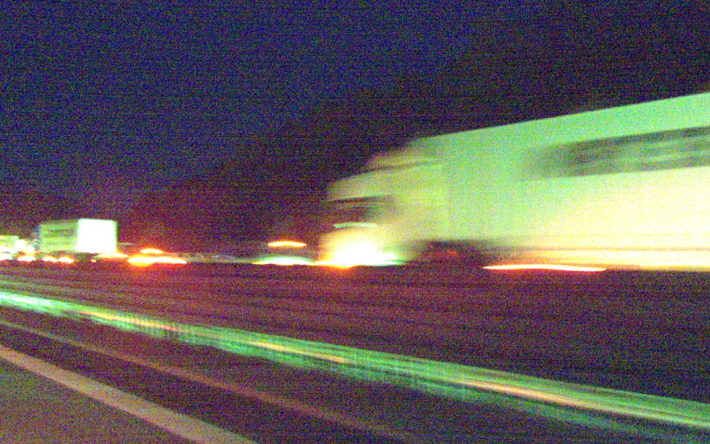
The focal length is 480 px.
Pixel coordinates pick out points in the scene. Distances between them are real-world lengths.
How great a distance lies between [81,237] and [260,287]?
36010 millimetres

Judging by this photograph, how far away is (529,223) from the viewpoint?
1077 cm

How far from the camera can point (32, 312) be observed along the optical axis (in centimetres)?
1046

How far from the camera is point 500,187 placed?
36.9 ft

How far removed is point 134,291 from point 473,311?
5333 mm

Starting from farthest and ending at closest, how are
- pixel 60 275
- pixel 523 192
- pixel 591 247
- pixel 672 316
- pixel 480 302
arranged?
pixel 523 192
pixel 591 247
pixel 60 275
pixel 480 302
pixel 672 316

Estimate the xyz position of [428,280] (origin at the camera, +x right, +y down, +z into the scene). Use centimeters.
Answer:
(65, 51, 433)

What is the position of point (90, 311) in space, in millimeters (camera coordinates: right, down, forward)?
(-5945, 1956, 10492)

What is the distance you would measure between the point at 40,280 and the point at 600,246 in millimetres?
11289

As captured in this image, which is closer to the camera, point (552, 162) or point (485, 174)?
point (552, 162)

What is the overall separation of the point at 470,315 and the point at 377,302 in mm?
957

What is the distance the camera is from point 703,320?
3.00m

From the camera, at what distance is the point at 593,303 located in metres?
3.33

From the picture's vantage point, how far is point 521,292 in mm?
3652

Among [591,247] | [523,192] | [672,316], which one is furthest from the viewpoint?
[523,192]

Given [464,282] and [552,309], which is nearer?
[552,309]

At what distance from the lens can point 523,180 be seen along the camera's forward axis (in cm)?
1094

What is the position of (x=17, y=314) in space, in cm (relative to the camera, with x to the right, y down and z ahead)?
(-754, 200, 1030)

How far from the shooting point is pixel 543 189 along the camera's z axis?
421 inches

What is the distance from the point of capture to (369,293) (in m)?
4.44

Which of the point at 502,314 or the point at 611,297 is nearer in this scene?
the point at 611,297

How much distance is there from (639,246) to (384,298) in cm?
728

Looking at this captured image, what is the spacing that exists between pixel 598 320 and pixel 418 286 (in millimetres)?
1379
